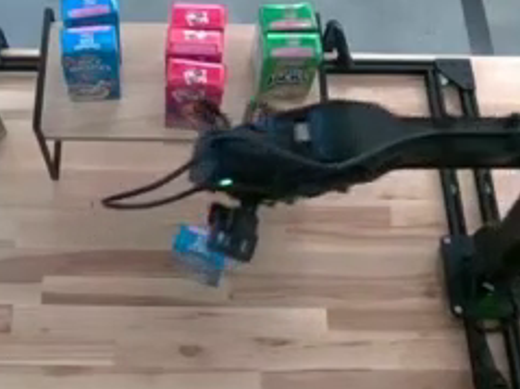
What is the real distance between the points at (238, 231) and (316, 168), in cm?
15.6
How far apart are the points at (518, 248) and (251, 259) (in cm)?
35.6
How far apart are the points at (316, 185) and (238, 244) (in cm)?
16.1
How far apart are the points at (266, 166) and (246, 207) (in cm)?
12.9
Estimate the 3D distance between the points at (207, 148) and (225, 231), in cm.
13.0
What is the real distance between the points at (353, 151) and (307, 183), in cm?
5.0
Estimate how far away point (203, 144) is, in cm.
67.6
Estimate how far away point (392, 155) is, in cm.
61.6
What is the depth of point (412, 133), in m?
0.629
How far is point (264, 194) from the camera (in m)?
0.724
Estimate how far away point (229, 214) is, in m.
0.785
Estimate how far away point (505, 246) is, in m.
0.860
